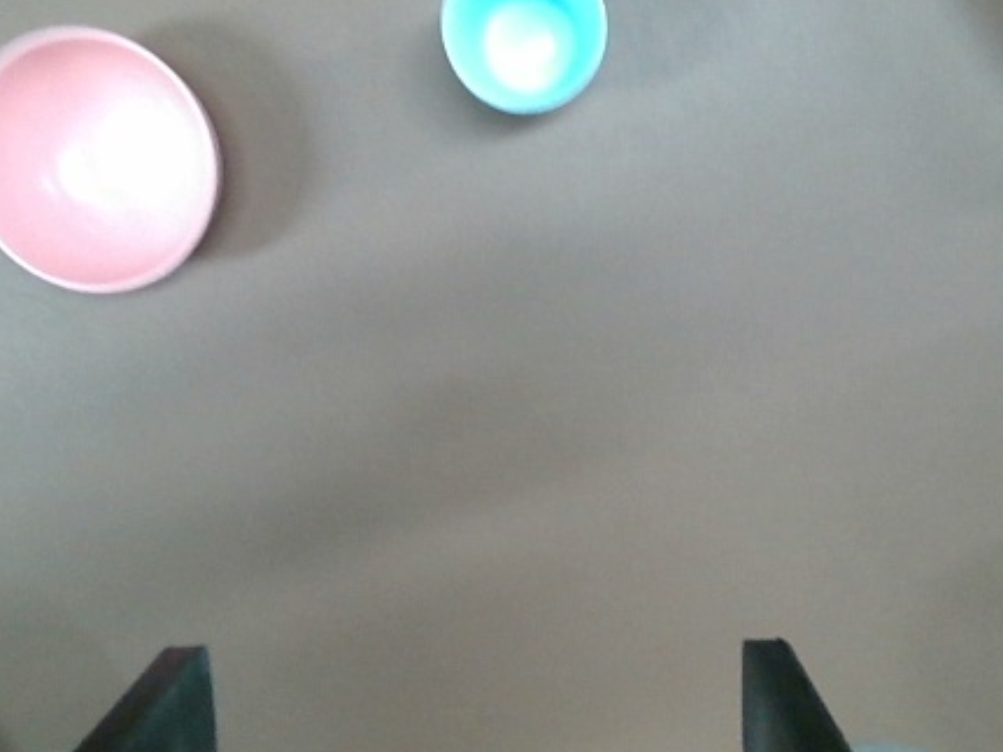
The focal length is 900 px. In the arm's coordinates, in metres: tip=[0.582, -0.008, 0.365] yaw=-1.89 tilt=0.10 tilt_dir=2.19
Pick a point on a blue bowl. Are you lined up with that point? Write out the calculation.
Blue bowl: pixel (522, 5)
Going straight down, the gripper lands at: (552, 305)
Offset right in the image ≈ -0.015 m
Offset up in the image ≈ 0.166 m
Image right, in the arm's axes = (cos(yaw), sin(yaw)) = (cos(-1.89), sin(-1.89)) = (-0.314, -0.949)
Image up, in the arm's axes = (-sin(yaw), cos(yaw)) = (0.949, -0.314)
Move = offset right * image right + offset up * image up = -0.015 * (-0.314, -0.949) + 0.166 * (0.949, -0.314) = (0.162, -0.038) m
New position = tip + move = (0.582, -0.008) + (0.162, -0.038) = (0.744, -0.046) m
Length of the move = sqrt(0.162^2 + (-0.038)^2) = 0.166 m
Lined up (within 0.02 m)? 0.166 >= 0.02, so no
